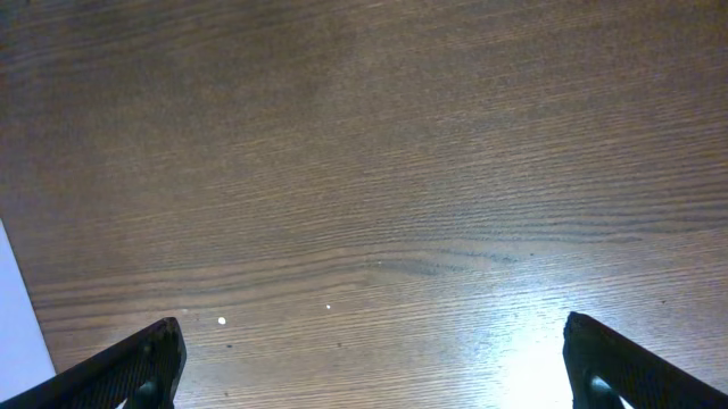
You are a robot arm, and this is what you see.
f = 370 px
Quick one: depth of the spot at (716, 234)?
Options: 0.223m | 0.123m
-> 0.223m
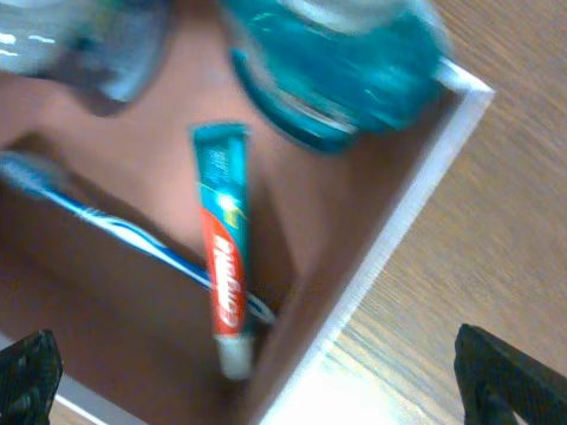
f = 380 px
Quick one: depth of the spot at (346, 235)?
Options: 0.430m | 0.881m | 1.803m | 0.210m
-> 0.210m
